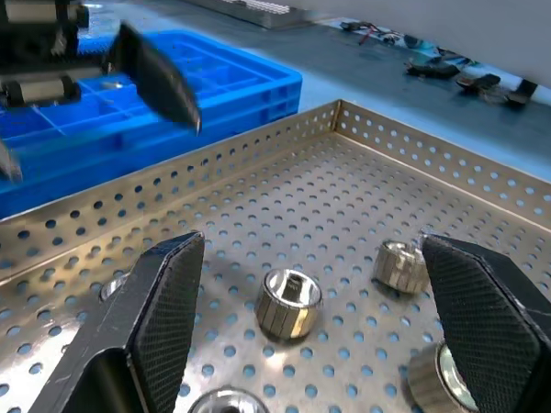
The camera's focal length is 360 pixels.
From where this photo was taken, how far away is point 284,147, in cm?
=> 37 cm
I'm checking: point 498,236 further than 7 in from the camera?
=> Yes
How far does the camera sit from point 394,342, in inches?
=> 8 in
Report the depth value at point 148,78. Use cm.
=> 18 cm
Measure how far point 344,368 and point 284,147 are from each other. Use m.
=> 0.23 m
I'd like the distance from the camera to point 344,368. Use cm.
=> 20 cm
